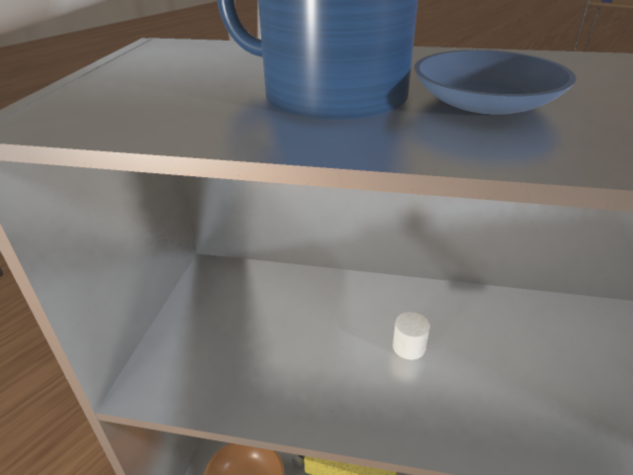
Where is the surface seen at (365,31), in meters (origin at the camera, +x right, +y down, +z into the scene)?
(0.023, -0.097, 0.221)

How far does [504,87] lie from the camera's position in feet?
0.88

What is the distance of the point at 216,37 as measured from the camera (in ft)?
7.62

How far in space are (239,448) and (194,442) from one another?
5.9cm

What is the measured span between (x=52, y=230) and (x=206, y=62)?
15.3 centimetres

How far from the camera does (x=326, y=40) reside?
222mm

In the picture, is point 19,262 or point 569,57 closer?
point 19,262

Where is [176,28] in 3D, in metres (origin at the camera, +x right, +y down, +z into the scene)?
(-0.744, -1.113, 2.496)

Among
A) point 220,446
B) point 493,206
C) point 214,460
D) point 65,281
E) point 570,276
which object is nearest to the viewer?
point 65,281

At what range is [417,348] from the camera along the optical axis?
1.285ft

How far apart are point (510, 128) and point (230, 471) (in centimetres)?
49.5

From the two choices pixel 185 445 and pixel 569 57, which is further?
pixel 185 445

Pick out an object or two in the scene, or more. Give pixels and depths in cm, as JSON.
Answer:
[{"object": "cap", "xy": [410, 335], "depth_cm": 38.3}, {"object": "bowl", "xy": [493, 79], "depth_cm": 27.8}]

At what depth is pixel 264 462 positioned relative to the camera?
552 mm

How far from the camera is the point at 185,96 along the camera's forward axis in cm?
27.6

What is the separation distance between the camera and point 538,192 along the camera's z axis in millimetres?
189

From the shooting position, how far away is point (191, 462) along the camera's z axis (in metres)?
0.56

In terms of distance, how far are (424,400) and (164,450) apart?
29.0 centimetres
